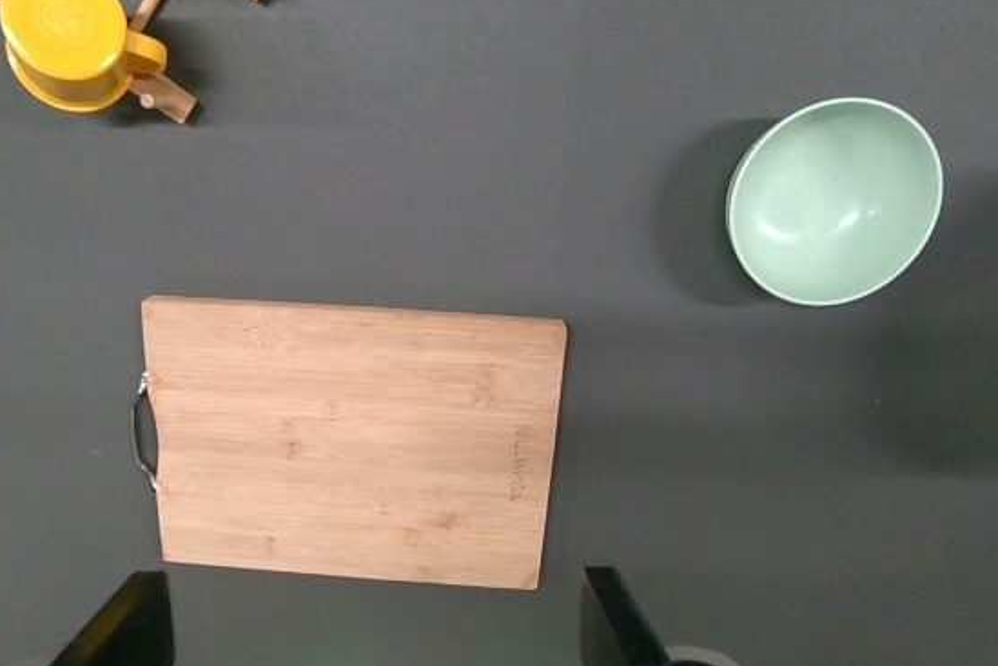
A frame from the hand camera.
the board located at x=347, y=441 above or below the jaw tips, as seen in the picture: Above.
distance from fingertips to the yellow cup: 15.4 in.
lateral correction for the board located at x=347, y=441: Left.
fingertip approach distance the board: 16.0 in.
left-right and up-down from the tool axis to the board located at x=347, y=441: 2.0 in left / 1.9 in down.
